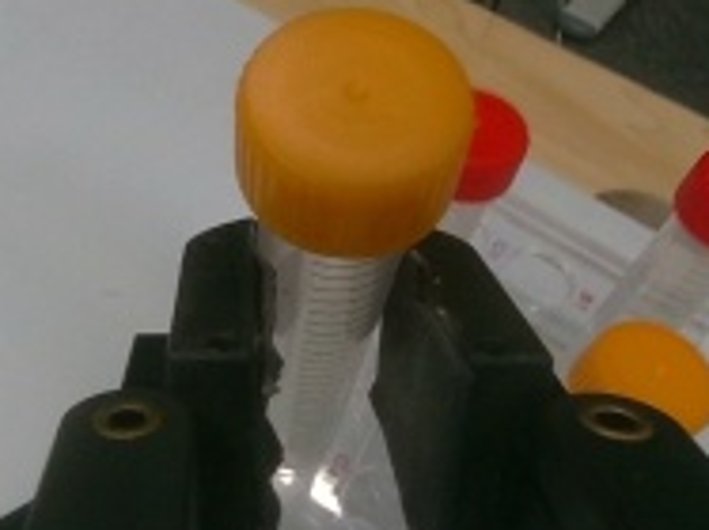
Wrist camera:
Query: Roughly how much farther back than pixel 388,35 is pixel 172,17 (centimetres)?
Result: 28.5
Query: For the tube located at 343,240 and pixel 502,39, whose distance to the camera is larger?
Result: pixel 502,39
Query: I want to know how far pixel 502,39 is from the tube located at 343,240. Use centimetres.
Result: 36.1
